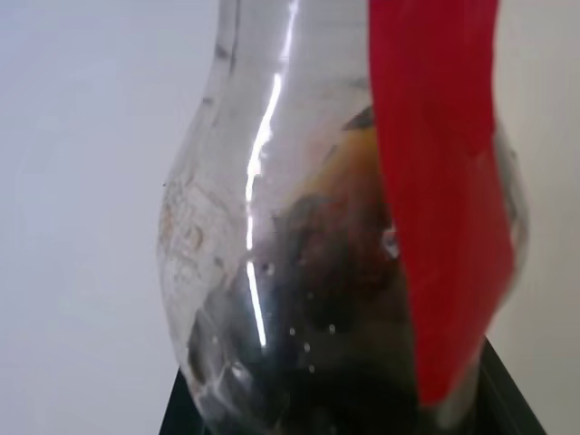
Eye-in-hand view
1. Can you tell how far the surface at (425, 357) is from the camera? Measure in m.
0.093 meters from the camera.
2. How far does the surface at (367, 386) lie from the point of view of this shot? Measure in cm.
Depth: 6.2 centimeters.
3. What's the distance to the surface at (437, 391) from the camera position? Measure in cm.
7.1 centimeters, roughly.
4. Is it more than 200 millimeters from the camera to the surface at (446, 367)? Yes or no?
No
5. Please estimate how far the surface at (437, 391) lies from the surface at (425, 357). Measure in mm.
Best guess: 24 millimeters.
